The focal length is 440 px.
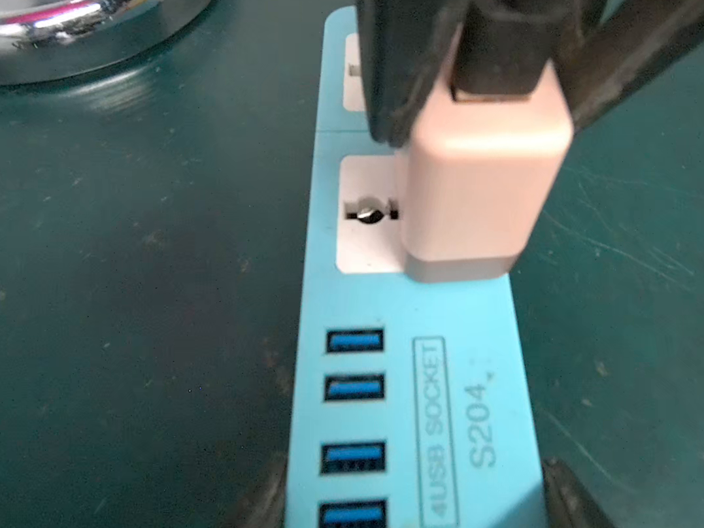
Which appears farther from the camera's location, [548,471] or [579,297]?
[579,297]

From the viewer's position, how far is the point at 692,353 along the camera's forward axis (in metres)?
0.112

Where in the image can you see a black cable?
(496, 39)

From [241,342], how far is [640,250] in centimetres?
12.3

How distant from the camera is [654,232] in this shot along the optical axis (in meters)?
0.130

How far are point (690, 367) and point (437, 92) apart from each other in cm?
10.5

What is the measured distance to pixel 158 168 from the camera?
0.521ft

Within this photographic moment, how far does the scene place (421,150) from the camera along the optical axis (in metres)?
0.069

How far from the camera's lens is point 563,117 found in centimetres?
6.5

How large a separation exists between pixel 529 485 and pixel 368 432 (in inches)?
1.22

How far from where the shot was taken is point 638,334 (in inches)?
4.59

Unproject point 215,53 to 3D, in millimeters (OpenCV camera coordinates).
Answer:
(-54, -80, 185)

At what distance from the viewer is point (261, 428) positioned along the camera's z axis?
0.117m

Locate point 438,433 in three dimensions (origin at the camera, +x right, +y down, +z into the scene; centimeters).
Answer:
(1.7, 3.0, 8.3)

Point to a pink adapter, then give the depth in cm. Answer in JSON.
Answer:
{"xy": [476, 195], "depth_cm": 7.4}

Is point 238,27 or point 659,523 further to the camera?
point 238,27

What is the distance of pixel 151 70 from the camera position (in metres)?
0.183
